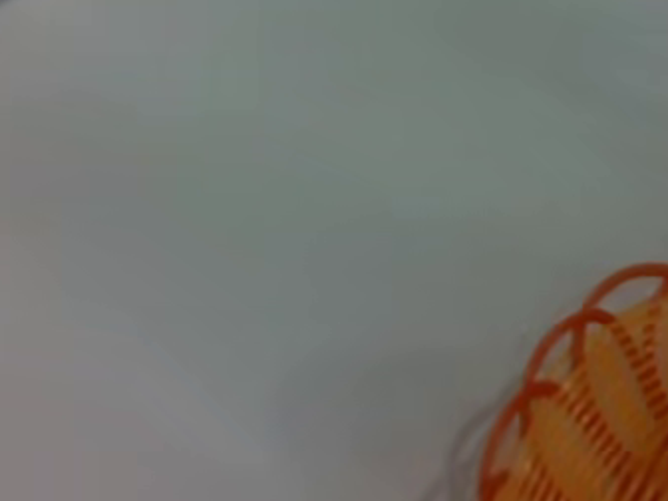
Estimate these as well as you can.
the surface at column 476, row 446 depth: 34.0 cm
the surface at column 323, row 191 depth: 40.7 cm
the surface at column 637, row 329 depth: 32.2 cm
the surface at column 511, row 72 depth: 46.6 cm
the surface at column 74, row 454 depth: 32.6 cm
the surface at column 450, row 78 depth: 45.9 cm
